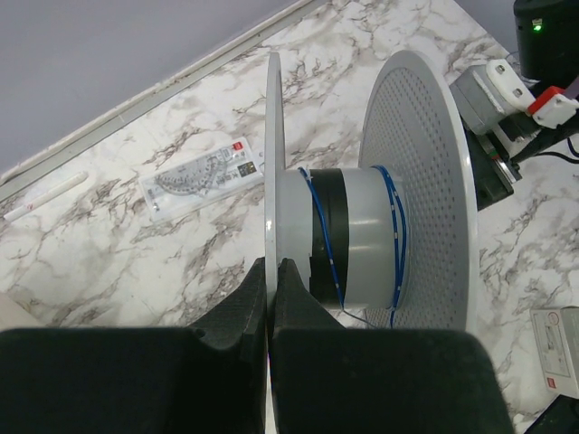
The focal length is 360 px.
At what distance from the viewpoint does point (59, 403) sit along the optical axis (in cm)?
2.9

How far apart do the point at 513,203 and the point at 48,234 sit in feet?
2.318

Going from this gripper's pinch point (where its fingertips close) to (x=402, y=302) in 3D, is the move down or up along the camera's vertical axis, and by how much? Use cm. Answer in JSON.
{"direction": "down", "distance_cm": 2.1}

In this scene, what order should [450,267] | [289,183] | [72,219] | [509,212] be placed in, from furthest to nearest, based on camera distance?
[509,212], [72,219], [289,183], [450,267]

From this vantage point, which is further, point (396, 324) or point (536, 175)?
point (536, 175)

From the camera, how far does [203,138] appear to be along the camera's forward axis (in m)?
0.557

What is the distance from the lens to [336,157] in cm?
56.1

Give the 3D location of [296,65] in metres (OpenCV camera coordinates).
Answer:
(0.006, -0.265, 0.600)

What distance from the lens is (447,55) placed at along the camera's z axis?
2.040 feet

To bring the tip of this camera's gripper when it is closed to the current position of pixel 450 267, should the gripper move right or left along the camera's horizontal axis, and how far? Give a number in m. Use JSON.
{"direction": "right", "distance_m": 0.063}

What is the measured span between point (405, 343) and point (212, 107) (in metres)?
0.591

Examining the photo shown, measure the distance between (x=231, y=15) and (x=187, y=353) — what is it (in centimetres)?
64.5

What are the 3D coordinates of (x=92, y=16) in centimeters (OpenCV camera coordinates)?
(-24.4, -25.0, 42.9)

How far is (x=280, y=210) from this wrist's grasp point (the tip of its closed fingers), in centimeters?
2.7

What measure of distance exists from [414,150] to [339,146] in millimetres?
422

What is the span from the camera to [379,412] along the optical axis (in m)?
0.029

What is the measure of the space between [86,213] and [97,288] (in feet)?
0.370

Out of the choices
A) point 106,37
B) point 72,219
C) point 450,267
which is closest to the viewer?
point 450,267

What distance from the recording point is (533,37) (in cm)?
27.3

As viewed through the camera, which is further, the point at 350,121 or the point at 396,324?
the point at 350,121

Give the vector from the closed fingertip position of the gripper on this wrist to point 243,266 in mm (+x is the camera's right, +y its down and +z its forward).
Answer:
(-63, 46, 361)

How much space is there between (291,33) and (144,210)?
393mm

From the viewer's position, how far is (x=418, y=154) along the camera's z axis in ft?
0.496

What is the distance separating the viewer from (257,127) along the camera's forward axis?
56.8 cm

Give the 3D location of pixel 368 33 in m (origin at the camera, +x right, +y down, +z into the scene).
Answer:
(0.135, -0.335, 0.625)

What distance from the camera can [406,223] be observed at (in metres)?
0.163

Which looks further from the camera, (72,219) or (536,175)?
(536,175)
